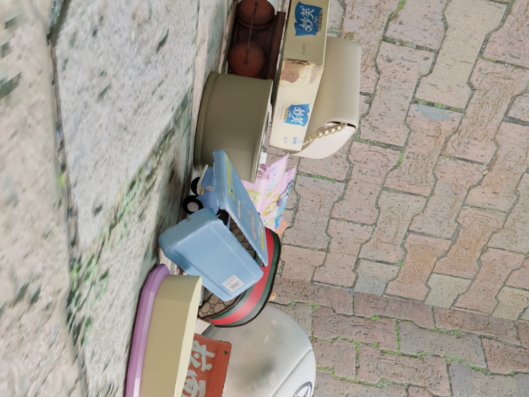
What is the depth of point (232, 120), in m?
0.584
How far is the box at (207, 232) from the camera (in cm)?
53.5
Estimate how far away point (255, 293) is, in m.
0.666
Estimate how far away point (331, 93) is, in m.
0.862
